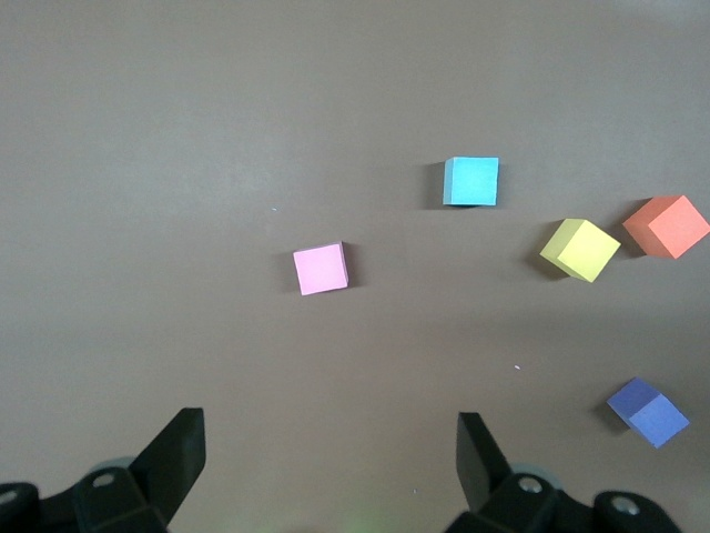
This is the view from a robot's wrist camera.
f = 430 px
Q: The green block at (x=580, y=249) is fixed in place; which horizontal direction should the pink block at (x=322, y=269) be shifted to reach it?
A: right
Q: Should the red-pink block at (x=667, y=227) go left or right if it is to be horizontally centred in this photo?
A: left
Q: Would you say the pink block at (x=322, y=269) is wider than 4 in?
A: no
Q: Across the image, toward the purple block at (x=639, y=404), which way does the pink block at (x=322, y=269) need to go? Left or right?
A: right
